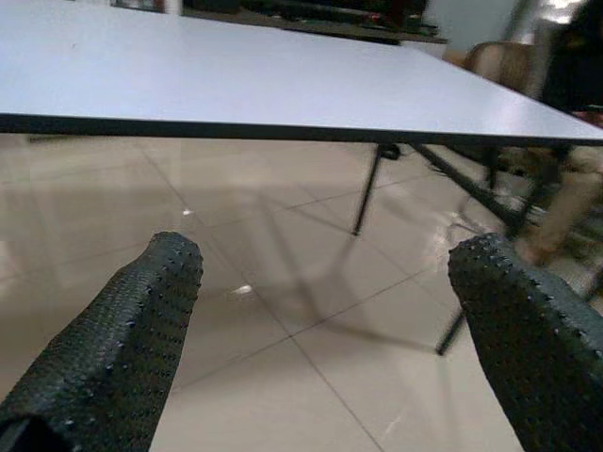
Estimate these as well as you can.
> How far is pixel (161, 326) from me, looking through this camera?
It's about 7.4 centimeters away.
> Could you work out the distance between pixel (17, 390) and pixel (161, 326)?
The distance is about 2.4 centimeters.
> How far apart are pixel (125, 364) and pixel (13, 287) in real space, point to point?
Straight line: 120.4 centimeters.
> What depth does the camera see pixel (32, 279) at?
Around 103.4 centimeters.
